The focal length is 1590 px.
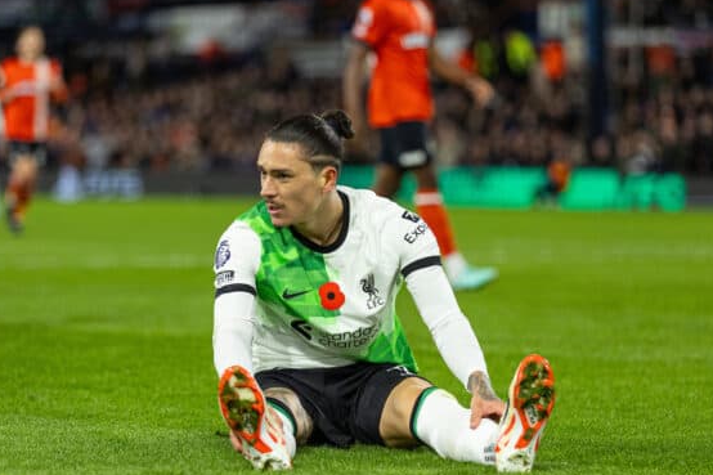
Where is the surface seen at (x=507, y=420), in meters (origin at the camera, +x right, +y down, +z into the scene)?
(0.50, 0.60, 5.24)

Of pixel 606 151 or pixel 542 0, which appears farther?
pixel 542 0

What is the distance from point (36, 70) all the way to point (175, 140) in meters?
18.0

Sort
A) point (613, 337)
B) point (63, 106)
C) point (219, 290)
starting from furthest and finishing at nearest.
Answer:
point (63, 106) > point (613, 337) > point (219, 290)

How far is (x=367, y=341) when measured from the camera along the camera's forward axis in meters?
6.12

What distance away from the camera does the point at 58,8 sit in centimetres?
4846

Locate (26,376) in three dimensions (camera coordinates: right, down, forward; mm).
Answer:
(-1729, 728, 8295)

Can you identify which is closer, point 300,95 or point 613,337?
point 613,337

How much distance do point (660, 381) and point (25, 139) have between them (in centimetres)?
1765

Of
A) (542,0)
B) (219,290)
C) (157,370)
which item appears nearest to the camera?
(219,290)

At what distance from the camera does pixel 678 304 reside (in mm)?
12344

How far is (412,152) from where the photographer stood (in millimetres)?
13575

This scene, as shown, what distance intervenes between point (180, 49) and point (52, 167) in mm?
5682

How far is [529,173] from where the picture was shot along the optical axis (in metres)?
33.7

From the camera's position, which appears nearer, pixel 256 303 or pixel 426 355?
pixel 256 303

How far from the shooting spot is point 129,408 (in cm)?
717

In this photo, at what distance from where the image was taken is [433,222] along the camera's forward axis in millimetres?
13316

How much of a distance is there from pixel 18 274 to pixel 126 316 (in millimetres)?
4212

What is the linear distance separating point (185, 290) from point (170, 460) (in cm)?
823

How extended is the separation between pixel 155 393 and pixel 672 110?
26.2 metres

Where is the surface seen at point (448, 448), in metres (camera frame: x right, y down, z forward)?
(0.33, 0.75, 5.62)

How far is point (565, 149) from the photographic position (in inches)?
1292

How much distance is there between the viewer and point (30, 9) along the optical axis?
4883 centimetres
